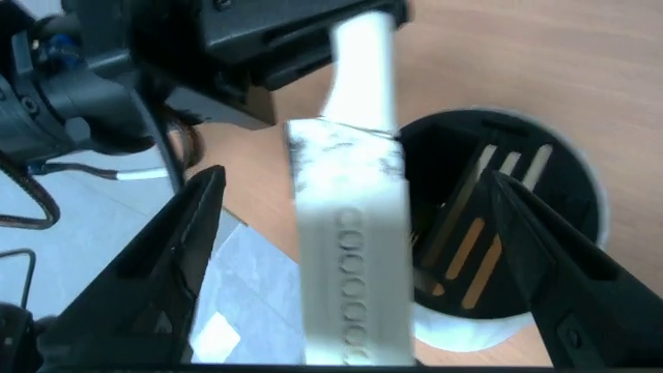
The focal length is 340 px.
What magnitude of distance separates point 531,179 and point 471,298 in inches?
3.30

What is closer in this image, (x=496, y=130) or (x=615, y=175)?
(x=496, y=130)

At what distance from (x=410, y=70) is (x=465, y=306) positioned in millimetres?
455

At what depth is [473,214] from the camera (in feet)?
0.684

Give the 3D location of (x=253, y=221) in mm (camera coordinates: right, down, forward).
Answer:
(-114, 50, 496)

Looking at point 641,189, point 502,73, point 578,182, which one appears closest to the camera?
point 578,182

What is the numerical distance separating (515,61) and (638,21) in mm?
162

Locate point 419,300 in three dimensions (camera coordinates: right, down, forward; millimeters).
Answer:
(50, 65, 195)

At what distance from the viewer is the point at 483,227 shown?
0.667 ft

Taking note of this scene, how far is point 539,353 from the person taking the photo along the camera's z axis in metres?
0.313

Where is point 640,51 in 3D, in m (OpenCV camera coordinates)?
(0.406, -0.179, 0.446)

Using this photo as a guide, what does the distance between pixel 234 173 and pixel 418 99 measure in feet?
1.037

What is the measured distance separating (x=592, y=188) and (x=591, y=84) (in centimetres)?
33.8

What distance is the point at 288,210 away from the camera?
1.589 feet

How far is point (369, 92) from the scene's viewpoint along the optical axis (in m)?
0.123

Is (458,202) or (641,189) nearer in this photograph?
(458,202)

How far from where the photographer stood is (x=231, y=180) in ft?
1.808

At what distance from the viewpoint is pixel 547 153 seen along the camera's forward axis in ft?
0.701

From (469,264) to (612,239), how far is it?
0.849 ft

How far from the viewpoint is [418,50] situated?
0.578 metres

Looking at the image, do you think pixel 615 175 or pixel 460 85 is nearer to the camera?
pixel 615 175

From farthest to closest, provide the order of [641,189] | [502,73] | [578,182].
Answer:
[502,73], [641,189], [578,182]

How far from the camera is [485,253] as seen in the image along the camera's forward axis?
0.641 feet
